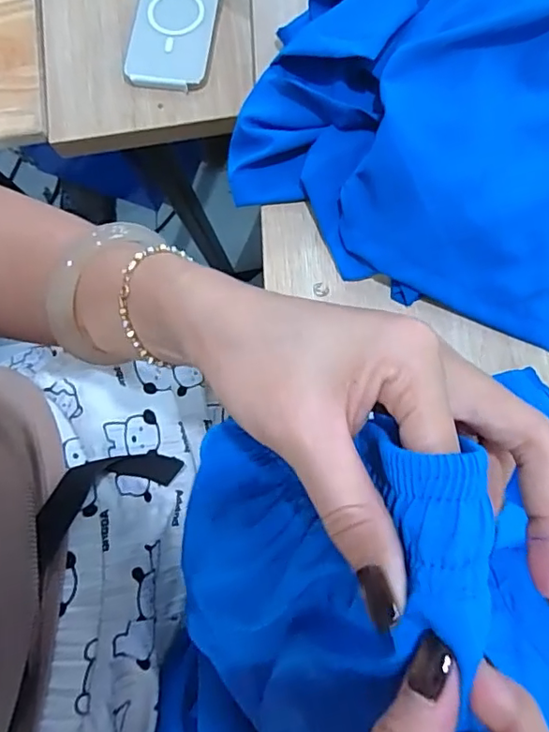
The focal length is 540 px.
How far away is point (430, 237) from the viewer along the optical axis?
1.242 feet

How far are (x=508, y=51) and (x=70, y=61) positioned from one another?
40.8 cm

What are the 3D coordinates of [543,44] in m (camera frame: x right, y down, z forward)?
(0.199, -0.237, 0.347)

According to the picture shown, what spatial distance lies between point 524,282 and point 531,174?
78mm

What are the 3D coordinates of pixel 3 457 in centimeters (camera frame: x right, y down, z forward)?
(-14.9, 4.8, 33.3)

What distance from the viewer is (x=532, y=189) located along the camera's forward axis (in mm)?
351

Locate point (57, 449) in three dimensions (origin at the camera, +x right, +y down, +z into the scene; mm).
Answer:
(-133, 48, 368)

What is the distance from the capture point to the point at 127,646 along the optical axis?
0.343 metres

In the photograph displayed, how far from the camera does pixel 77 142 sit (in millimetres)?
502

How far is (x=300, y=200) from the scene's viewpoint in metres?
0.420

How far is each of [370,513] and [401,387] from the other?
0.125 feet

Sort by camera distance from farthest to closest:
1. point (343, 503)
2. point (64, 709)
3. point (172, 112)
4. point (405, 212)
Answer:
point (172, 112) > point (405, 212) > point (64, 709) > point (343, 503)

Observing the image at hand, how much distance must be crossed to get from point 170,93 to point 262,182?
16.0 centimetres

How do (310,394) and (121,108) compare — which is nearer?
(310,394)

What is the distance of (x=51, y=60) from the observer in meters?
0.520

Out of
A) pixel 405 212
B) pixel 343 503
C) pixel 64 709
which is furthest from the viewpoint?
pixel 405 212

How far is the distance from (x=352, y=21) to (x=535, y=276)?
0.234 m

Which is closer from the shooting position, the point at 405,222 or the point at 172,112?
the point at 405,222

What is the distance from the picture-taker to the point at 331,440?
168 mm

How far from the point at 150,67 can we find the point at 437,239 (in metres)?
0.323

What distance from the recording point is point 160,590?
0.375 metres

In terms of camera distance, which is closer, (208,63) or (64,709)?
(64,709)

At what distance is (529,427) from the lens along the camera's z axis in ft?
0.563
